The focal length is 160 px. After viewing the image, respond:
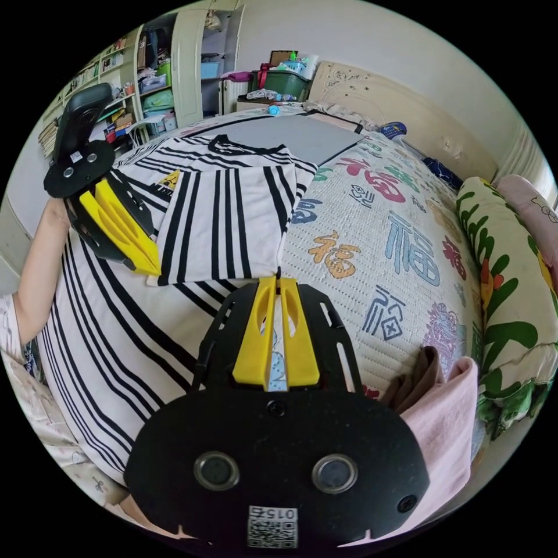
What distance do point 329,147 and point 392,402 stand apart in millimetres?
644

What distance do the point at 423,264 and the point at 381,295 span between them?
5.79 inches

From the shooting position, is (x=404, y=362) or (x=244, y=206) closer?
(x=404, y=362)

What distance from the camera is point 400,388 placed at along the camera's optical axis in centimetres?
13.5

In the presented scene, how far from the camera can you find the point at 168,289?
0.160 metres

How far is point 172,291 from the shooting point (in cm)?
16.0

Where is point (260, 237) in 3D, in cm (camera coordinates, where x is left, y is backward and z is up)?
(2.1, -19.9, 5.7)

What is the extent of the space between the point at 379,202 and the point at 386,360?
0.306m

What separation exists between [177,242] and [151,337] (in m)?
0.119

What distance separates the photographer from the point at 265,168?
26.7 centimetres

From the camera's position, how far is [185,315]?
0.153 m

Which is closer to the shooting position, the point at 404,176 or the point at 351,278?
the point at 351,278

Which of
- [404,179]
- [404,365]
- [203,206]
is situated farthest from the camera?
[404,179]

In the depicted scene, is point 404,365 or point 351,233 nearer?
point 404,365

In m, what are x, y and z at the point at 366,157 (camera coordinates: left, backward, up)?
(-0.318, -0.432, 0.449)

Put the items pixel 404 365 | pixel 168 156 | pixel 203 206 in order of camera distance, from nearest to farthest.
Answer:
pixel 404 365 → pixel 203 206 → pixel 168 156

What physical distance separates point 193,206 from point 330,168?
0.316 m

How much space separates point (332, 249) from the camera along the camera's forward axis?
8.28 inches

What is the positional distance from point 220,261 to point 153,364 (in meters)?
0.135

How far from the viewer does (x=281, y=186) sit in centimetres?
24.3

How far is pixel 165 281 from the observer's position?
16.2cm

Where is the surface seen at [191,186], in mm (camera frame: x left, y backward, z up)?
(148, -233, 166)

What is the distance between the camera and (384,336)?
166mm
